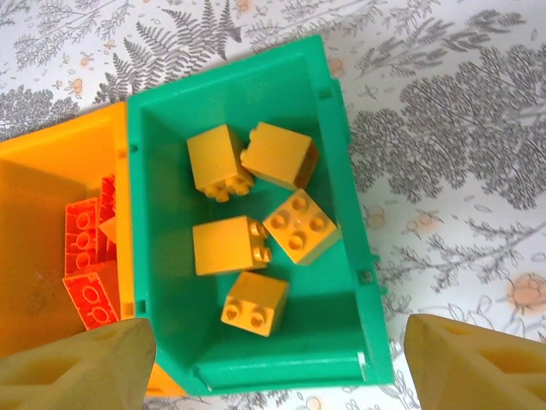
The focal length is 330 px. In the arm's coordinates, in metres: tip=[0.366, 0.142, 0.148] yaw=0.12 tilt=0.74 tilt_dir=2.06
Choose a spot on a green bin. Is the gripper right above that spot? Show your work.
Green bin: pixel (330, 342)
Going straight down, the gripper lands at: (342, 306)
Error right in the image ≈ -0.005 m
Error up in the image ≈ -0.019 m
Image right, in the arm's axes = (cos(yaw), sin(yaw)) = (cos(0.12), sin(0.12)) = (0.993, 0.120)
Image up, in the arm's axes = (-sin(yaw), cos(yaw)) = (-0.120, 0.993)
Move = error right * image right + error up * image up = -0.005 * (0.993, 0.120) + (-0.019) * (-0.120, 0.993) = (-0.003, -0.019) m
Target = tip + move = (0.366, 0.142) + (-0.003, -0.019) = (0.363, 0.123) m
Length of the move = sqrt((-0.003)^2 + (-0.019)^2) = 0.019 m
Lined up (within 0.02 m)? 0.019 < 0.02, so yes
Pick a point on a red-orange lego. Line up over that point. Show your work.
Red-orange lego: pixel (91, 286)
Going straight down, the gripper lands at: (342, 306)
Error right in the image ≈ -0.159 m
Error up in the image ≈ 0.015 m
Image right, in the arm's axes = (cos(yaw), sin(yaw)) = (cos(0.12), sin(0.12)) = (0.993, 0.120)
Image up, in the arm's axes = (-sin(yaw), cos(yaw)) = (-0.120, 0.993)
Move = error right * image right + error up * image up = -0.159 * (0.993, 0.120) + 0.015 * (-0.120, 0.993) = (-0.160, -0.004) m
Target = tip + move = (0.366, 0.142) + (-0.160, -0.004) = (0.206, 0.138) m
Length of the move = sqrt((-0.160)^2 + (-0.004)^2) = 0.160 m
Lined up already (within 0.02 m)? 0.160 >= 0.02, so no
